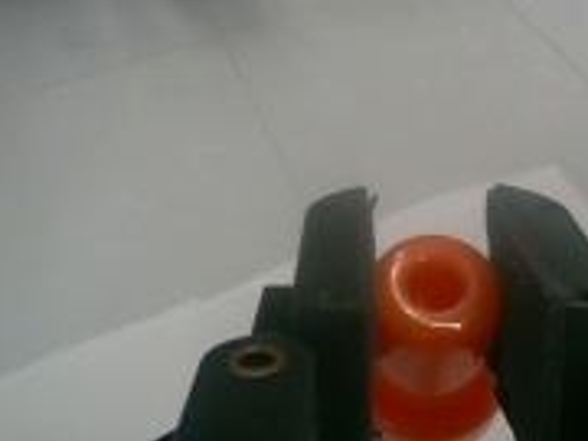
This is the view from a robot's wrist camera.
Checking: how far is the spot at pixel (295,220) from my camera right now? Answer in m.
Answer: 0.182 meters
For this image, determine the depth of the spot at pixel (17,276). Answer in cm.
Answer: 18.6 centimeters
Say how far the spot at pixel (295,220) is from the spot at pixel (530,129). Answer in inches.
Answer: 2.8 inches
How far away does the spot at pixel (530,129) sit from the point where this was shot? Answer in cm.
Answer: 19.1 centimeters
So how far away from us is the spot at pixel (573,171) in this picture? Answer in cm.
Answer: 17.8 centimeters
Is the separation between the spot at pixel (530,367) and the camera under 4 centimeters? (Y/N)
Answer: N
